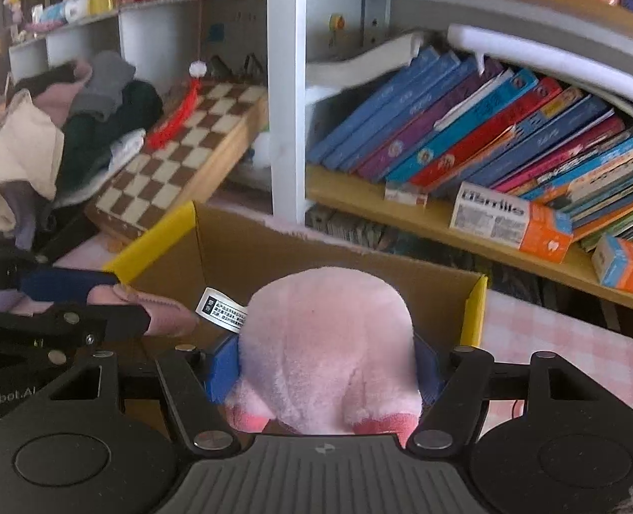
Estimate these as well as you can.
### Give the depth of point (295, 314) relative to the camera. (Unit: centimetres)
roughly 11.9 centimetres

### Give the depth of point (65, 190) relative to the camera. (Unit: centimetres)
roughly 41.3 centimetres

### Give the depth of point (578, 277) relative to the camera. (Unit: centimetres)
roughly 34.9 centimetres

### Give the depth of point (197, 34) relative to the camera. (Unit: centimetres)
roughly 70.3 centimetres

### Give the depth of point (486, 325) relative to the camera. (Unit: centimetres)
roughly 34.9 centimetres

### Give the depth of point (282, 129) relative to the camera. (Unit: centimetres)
roughly 42.5 centimetres

